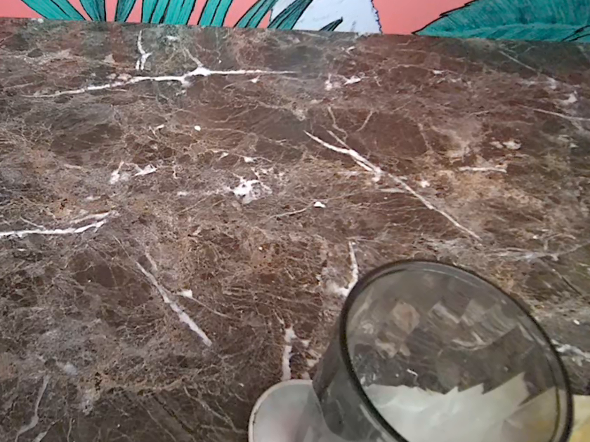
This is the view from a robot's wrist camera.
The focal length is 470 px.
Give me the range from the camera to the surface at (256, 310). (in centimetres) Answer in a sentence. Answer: In this image, the depth of the surface at (256, 310) is roughly 35.7cm.
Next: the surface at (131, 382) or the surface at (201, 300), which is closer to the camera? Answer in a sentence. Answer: Weighing the surface at (131, 382) against the surface at (201, 300) for camera distance, the nearer is the surface at (131, 382).
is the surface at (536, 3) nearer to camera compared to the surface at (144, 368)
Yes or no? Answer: no
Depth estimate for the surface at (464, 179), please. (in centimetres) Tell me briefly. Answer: From the lens, the surface at (464, 179) is about 48.4cm away.
